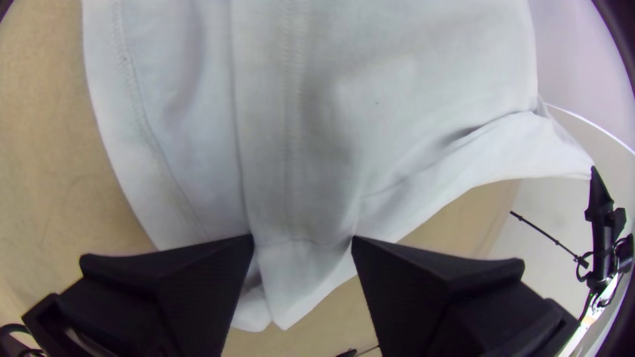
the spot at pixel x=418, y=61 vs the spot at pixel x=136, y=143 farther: The spot at pixel x=418, y=61.
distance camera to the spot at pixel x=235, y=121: 0.09 m.
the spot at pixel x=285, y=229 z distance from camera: 0.11 m.
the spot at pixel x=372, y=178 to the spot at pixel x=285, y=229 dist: 0.06 m.
